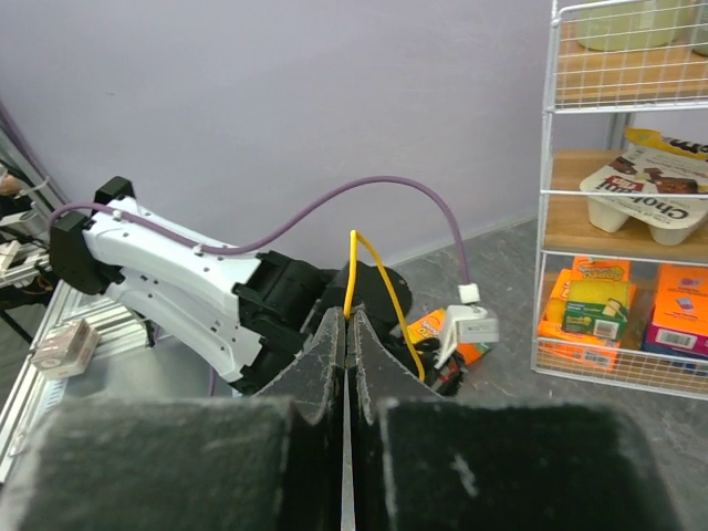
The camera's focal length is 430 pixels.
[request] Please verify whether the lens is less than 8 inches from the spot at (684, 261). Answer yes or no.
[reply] no
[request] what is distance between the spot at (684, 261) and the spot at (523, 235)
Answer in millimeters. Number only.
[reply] 428
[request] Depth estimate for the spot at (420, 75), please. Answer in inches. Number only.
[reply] 28.1
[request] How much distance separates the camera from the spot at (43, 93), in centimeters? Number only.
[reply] 61.1
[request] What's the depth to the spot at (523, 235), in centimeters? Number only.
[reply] 83.7
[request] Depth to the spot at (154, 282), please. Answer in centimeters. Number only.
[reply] 51.5
